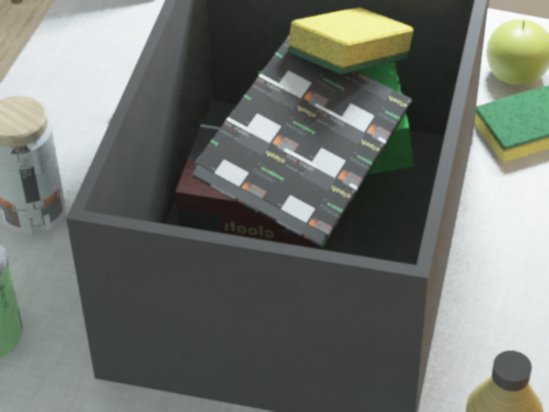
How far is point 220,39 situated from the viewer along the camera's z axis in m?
1.528

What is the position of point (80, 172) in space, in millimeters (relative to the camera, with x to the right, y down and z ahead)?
(-206, -35, 1528)

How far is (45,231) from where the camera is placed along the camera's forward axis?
1.462 metres

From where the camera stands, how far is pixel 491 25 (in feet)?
5.524

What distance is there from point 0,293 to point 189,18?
1.113ft

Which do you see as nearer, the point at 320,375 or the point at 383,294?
the point at 383,294

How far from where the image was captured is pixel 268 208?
1.257m

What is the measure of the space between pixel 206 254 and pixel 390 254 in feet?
1.033

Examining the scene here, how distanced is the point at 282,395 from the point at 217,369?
0.207 feet

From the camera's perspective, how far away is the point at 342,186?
127.9cm

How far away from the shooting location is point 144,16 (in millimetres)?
1704

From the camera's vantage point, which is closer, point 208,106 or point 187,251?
point 187,251

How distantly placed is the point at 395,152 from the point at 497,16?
1.235 ft

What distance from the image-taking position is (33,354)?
1363mm

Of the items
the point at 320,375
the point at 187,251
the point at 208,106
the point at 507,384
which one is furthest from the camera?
the point at 208,106

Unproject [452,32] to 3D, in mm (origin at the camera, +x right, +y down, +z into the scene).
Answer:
(179, -175, 1449)

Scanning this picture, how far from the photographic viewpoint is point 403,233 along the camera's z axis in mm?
1457

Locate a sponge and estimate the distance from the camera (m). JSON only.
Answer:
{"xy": [349, 40], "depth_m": 1.321}
